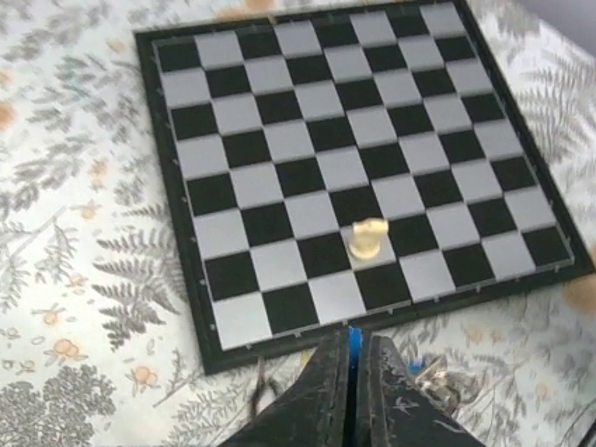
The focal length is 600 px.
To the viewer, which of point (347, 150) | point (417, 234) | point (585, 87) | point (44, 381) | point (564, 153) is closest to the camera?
point (44, 381)

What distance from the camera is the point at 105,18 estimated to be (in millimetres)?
595

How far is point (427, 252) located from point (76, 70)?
346mm

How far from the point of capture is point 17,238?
0.485 metres

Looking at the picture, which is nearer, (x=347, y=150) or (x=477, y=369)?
(x=477, y=369)

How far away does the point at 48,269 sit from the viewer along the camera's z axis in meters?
0.474

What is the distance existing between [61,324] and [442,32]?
42.1cm

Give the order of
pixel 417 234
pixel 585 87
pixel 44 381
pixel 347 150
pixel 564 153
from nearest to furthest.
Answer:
1. pixel 44 381
2. pixel 417 234
3. pixel 347 150
4. pixel 564 153
5. pixel 585 87

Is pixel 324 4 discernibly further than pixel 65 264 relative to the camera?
Yes

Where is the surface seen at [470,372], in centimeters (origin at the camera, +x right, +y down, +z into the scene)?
(13.2, 11.4, 44.3)

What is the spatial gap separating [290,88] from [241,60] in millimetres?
52

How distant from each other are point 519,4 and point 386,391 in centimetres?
64.8

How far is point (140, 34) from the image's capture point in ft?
1.844

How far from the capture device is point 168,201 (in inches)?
19.01

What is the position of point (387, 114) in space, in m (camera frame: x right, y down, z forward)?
(0.080, -0.095, 0.530)

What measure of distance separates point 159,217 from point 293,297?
0.433ft

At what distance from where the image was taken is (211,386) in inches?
17.11

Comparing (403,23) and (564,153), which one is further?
(403,23)

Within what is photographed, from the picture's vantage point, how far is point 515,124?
0.532 m

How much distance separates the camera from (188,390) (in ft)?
1.420

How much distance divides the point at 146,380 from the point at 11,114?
26.1 centimetres

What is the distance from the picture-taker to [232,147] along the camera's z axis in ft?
1.666

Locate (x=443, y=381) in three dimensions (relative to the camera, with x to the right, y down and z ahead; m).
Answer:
(0.111, 0.120, 0.439)
